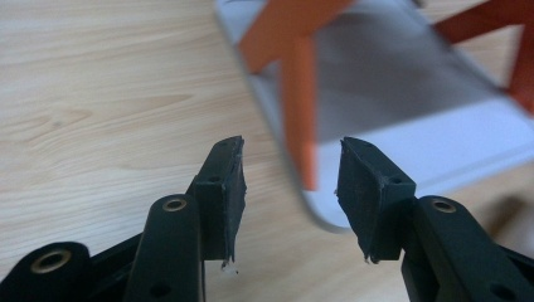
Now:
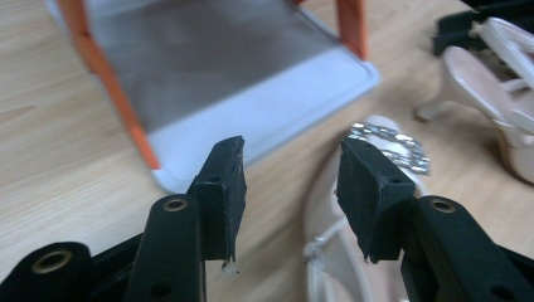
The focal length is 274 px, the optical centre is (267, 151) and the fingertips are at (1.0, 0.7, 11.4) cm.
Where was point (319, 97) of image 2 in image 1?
[481, 151]
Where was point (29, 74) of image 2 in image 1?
[190, 65]
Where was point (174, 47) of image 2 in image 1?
[328, 64]
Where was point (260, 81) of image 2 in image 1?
[414, 118]
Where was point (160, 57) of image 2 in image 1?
[314, 71]
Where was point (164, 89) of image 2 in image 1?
[318, 105]
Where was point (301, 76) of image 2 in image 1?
[460, 122]
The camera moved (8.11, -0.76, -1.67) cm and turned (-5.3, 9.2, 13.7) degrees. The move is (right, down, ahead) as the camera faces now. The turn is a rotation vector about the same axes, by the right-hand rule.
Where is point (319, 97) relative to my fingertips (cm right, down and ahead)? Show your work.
Same point in image 1: (481, 151)
Lens distortion: small
With the camera's turn undone = (481, 151) rotated by (5.3, -9.2, -13.7) degrees = (412, 86)
Disparity in x = 412 − 319 = 93 px
Pixels from centre = 412 − 267 = 145 px
Depth = (focal length × move right − pixels from centre × move ahead) ÷ disparity = (274 × 8.11 − 145 × (-1.67)) ÷ 93 = (2222.14 − (-242.15)) ÷ 93 = 2464.29 ÷ 93 = 26.5 cm
Right of the camera = (x − centre x) × depth ÷ focal length = (319 − 267) × 26.5 ÷ 274 = 5.0 cm
Down from the camera = (y − centre y) × depth ÷ focal length = (97 − 151) × 26.5 ÷ 274 = -5.2 cm
From the fingertips = (right, down, depth) − fingertips = (5.0, -5.2, 26.5) − (1.0, 0.7, 11.4) = (4.0, -5.9, 15.1) cm
Would closing now pinch that exact spot? no
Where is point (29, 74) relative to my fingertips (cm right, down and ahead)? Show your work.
Same point in image 1: (190, 65)
Lens distortion: small
With the camera's turn undone = (190, 65) rotated by (5.3, -9.2, -13.7) degrees = (113, 58)
Disparity in x = 113 − 29 = 84 px
Pixels from centre = 113 − 267 = -154 px
Depth = (focal length × move right − pixels from centre × move ahead) ÷ disparity = (274 × 8.11 − (-154) × (-1.67)) ÷ 84 = (2222.14 − 257.18) ÷ 84 = 1964.96 ÷ 84 = 23.4 cm
Right of the camera ≈ -20.5 cm
Down from the camera ≈ -6.6 cm
From the fingertips = (right, down, depth) − fingertips = (-20.5, -6.6, 23.4) − (1.0, 0.7, 11.4) = (-21.5, -7.3, 12.0) cm
Would closing now pinch that exact spot? no
